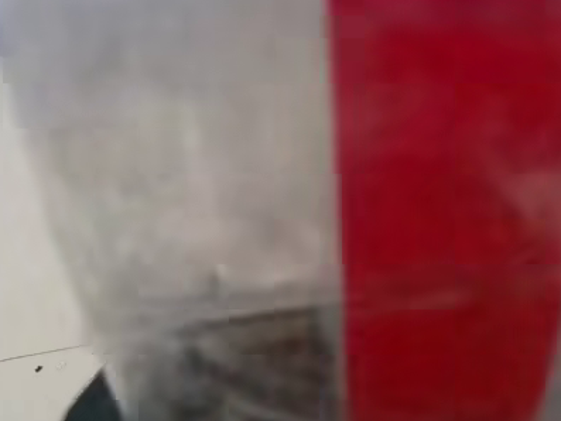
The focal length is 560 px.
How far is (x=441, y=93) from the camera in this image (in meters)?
0.062

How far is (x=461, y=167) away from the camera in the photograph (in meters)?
0.063

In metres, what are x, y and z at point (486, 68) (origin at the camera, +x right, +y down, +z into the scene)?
(0.022, -0.015, 0.061)

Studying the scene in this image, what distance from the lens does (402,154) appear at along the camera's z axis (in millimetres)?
65

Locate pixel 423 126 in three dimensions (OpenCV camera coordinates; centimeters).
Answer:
(1.6, -0.9, 6.3)

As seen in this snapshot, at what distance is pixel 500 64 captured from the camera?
0.062 m

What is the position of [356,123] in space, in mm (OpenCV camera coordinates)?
(9, -11, 69)

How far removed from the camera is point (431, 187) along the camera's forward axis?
2.49 inches

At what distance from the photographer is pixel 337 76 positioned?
0.230ft

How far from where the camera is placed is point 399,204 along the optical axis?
0.065m

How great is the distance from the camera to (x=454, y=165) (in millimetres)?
63

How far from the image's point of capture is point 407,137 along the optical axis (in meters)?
0.064
